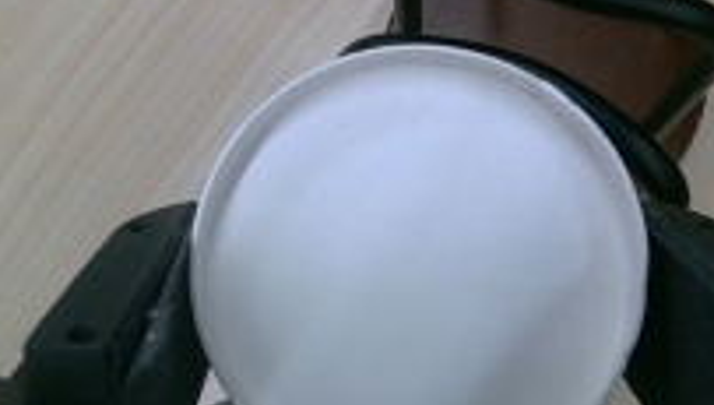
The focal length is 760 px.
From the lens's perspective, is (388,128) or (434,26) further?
(434,26)

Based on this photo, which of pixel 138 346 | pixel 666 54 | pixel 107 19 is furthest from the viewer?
pixel 107 19

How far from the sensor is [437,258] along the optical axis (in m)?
0.086

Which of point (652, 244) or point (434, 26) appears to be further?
point (434, 26)

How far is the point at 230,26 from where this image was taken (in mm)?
273

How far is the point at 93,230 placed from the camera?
258 millimetres

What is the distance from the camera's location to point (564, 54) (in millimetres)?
254

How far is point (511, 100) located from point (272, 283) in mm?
35

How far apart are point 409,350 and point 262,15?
0.691ft

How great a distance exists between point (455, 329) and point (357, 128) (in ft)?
0.083

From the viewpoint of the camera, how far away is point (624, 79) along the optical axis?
0.827 feet

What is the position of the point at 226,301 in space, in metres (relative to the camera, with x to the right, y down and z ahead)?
(-0.015, 0.011, 0.087)

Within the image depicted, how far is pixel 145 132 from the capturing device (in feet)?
0.870

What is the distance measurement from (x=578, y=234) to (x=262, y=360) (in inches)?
1.50

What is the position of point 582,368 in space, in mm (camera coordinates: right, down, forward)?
(24, 18, 83)

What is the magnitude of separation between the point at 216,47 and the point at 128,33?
1.31 inches

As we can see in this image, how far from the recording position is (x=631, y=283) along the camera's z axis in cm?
8.4

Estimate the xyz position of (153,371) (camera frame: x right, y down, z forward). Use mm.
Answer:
(-21, 17, 77)

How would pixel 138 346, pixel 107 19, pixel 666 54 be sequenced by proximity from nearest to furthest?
pixel 138 346
pixel 666 54
pixel 107 19

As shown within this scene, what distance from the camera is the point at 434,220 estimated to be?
87 mm

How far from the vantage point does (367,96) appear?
89mm

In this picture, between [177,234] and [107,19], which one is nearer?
[177,234]

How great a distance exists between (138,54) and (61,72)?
2.9cm
